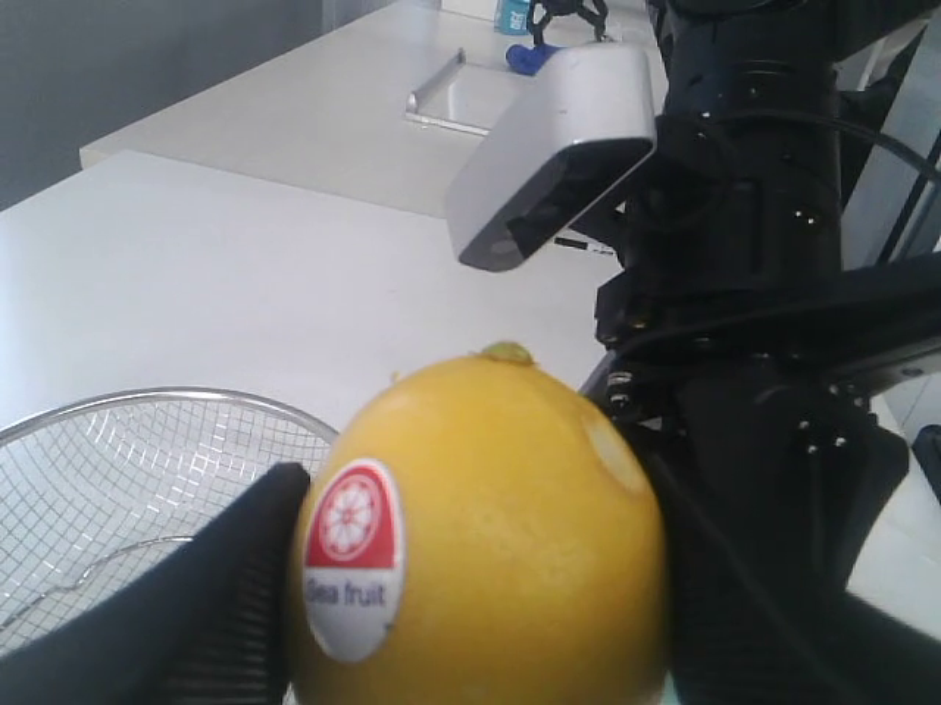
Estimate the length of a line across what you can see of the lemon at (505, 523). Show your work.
Real size ≈ 4.9 cm
Endpoints: (297, 523), (660, 523)
Apparent size = 660 - 297 = 363 px
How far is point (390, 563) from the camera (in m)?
0.08
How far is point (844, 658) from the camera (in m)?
0.07
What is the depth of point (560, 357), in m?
0.57
